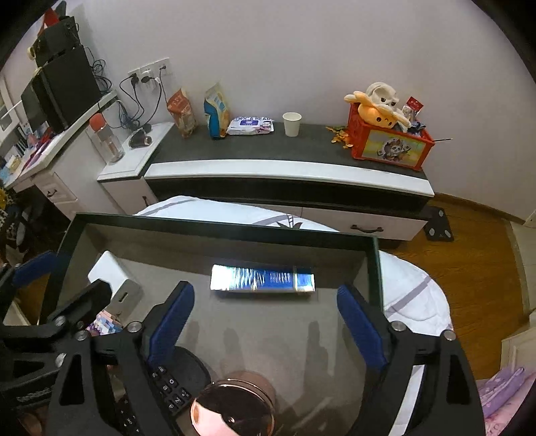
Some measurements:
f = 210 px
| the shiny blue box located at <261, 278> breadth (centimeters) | 2 |
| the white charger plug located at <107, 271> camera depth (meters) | 0.15 |
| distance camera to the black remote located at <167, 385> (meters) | 0.11 |
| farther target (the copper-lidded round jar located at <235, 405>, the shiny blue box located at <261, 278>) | shiny blue box |
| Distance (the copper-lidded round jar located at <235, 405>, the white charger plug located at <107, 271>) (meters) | 0.16 |
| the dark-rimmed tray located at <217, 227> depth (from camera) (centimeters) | 14 |
